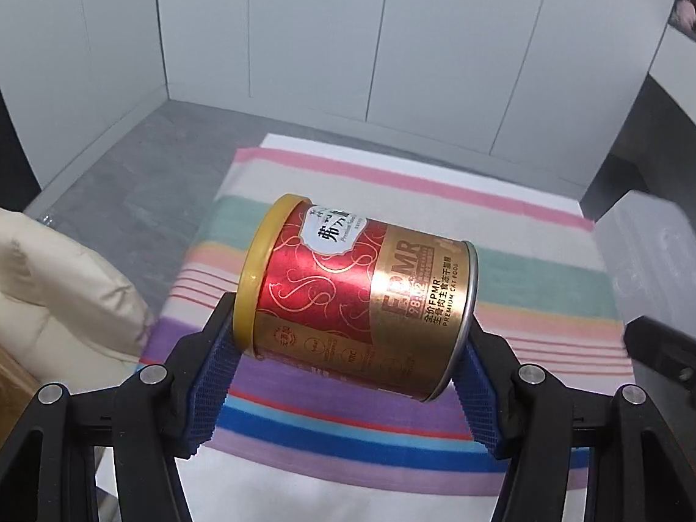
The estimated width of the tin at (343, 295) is 6.1 cm.
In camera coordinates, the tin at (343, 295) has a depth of 9.4 cm.
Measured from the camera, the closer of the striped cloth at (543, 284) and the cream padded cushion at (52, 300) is the cream padded cushion.
